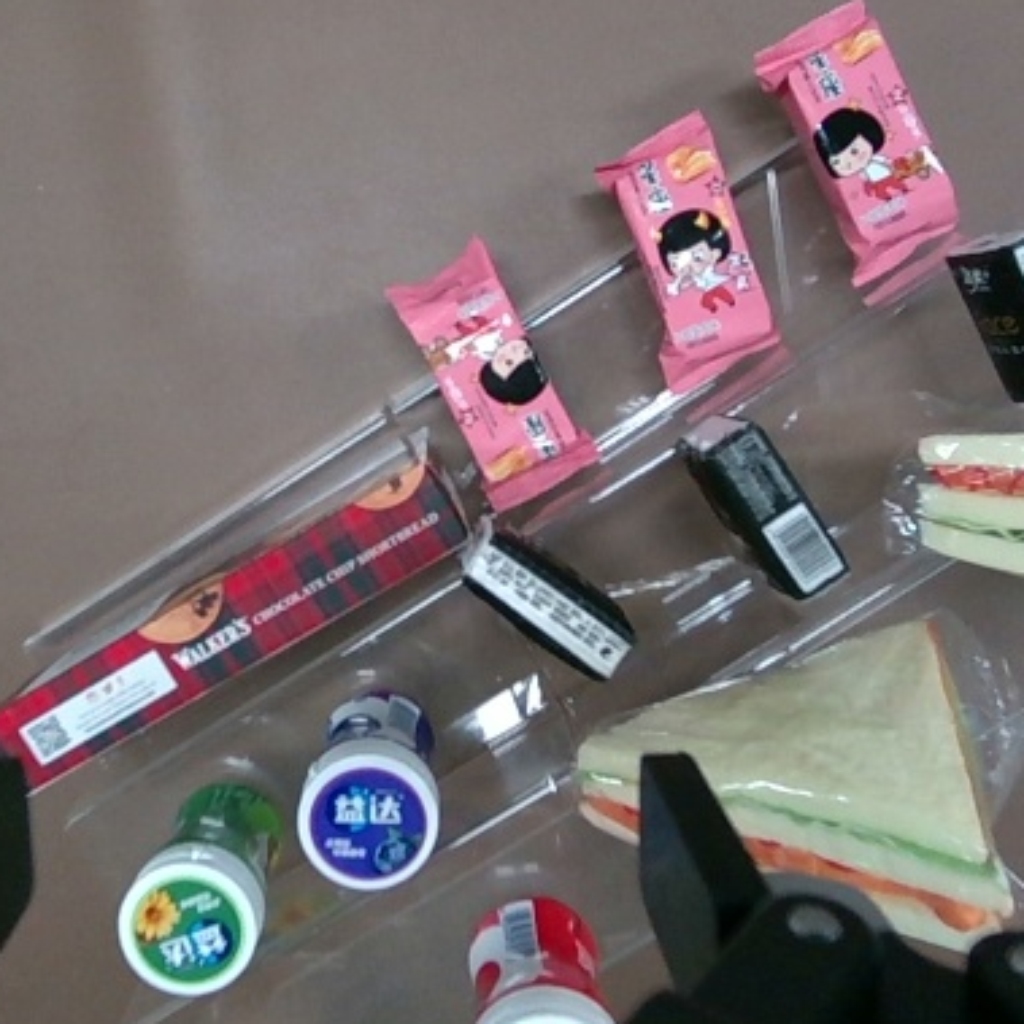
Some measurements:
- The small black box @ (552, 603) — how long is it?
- approx. 7.8 cm
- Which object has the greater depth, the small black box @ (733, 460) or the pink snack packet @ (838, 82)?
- the pink snack packet
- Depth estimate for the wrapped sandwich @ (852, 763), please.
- approx. 33.8 cm
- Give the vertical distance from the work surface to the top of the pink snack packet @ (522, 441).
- approx. 6.9 cm
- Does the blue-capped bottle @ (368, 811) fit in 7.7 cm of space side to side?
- yes
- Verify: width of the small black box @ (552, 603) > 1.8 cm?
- yes
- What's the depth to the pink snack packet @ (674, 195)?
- approx. 48.3 cm
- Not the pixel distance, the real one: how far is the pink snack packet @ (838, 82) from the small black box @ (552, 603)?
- approx. 27.5 cm
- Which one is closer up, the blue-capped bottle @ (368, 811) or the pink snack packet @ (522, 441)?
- the blue-capped bottle
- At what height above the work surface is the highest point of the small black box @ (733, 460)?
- approx. 14.4 cm
